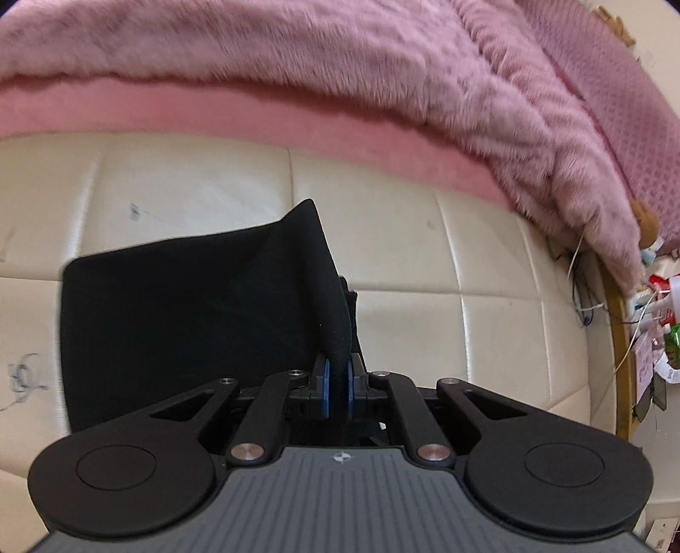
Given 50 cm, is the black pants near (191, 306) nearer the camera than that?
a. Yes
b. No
a. Yes
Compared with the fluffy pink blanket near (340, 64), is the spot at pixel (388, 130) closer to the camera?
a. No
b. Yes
a. No
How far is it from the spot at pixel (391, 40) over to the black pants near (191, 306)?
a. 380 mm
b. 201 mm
a. 380 mm
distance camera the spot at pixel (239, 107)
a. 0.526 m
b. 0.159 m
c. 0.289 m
c. 0.289 m
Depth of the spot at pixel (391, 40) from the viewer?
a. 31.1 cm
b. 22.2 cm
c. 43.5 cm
a. 31.1 cm
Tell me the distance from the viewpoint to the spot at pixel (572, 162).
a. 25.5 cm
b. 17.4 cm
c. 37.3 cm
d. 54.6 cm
c. 37.3 cm
